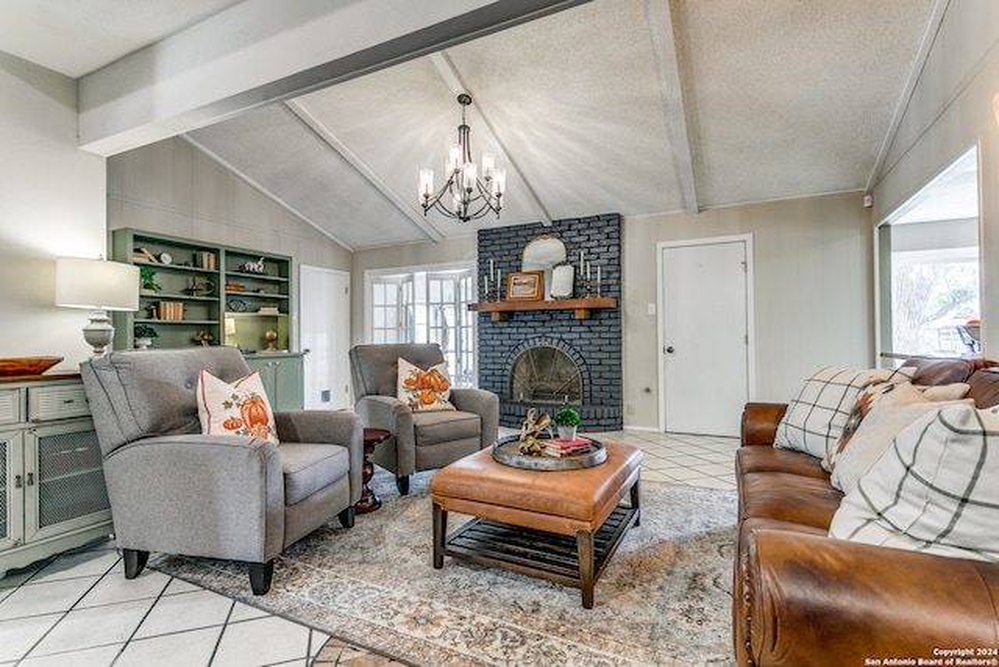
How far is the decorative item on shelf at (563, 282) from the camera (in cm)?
490.6
